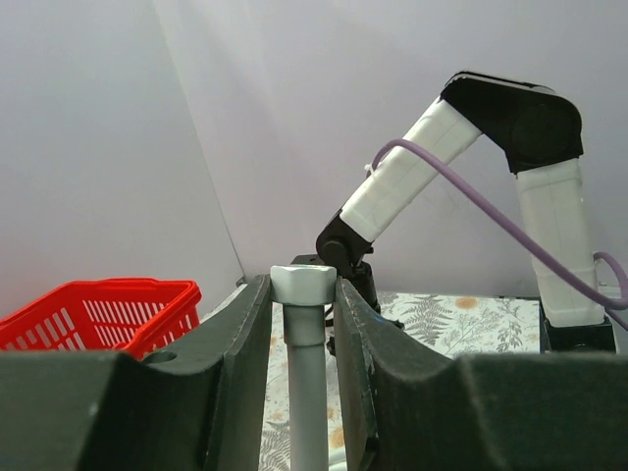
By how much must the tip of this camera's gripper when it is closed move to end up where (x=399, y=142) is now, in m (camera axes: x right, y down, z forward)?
(0.103, -0.123, 0.270)

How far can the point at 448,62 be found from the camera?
64.1 cm

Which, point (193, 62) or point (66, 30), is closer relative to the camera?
point (66, 30)

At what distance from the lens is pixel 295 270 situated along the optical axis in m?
0.132

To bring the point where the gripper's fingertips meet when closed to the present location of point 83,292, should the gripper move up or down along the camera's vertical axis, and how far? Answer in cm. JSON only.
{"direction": "down", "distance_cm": 7.5}

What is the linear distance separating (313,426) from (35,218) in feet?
2.301

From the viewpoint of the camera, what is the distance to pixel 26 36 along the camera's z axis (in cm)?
64.1

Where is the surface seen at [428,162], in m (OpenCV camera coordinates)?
(0.130, -0.081, 0.408)

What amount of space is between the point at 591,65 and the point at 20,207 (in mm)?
923

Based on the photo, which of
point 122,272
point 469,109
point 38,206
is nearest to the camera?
point 469,109

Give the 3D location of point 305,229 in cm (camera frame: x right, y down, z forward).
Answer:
(-0.1, -2.4, 93.2)

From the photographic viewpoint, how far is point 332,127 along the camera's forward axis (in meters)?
0.784

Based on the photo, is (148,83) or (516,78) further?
(148,83)

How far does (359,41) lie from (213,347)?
28.57 inches

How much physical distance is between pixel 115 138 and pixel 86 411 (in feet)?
2.816

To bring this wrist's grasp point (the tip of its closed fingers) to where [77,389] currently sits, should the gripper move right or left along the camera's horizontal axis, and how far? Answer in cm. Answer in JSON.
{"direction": "left", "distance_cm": 1.8}

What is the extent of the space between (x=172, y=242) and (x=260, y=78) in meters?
0.419

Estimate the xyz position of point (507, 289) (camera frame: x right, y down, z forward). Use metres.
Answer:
(0.408, 0.103, 0.774)

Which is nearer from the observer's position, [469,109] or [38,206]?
[469,109]

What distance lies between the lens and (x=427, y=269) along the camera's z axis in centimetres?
83.3

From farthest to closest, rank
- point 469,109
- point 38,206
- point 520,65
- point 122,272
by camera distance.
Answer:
point 122,272 > point 38,206 > point 520,65 > point 469,109

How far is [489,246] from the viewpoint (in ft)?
2.464

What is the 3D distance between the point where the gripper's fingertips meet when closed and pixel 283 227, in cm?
81.4

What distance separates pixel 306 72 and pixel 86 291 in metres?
0.572

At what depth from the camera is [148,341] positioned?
453mm

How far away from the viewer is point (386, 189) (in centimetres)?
44.3

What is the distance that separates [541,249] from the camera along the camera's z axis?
39.8cm
